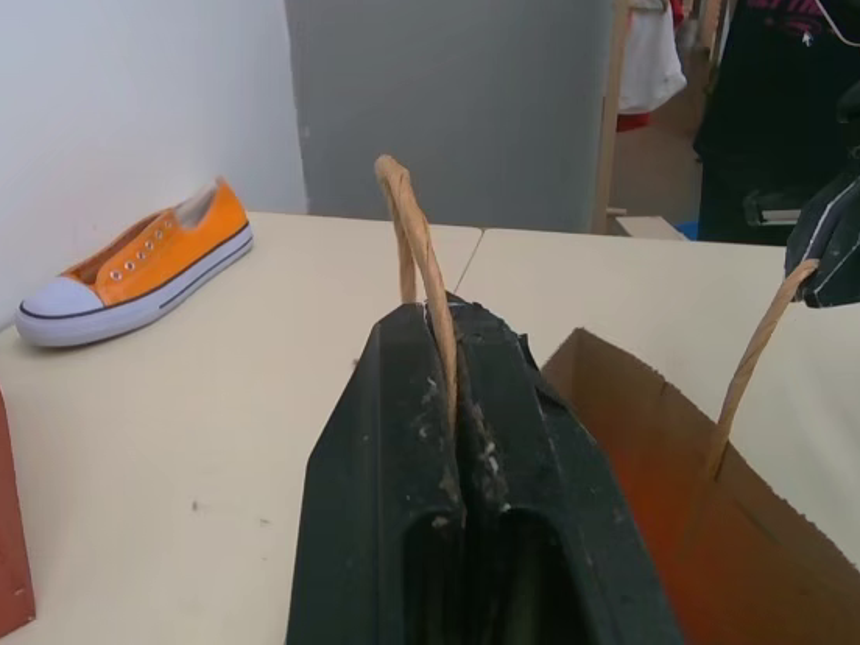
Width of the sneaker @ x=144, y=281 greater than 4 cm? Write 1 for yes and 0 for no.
1
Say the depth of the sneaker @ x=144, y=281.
52.7 cm
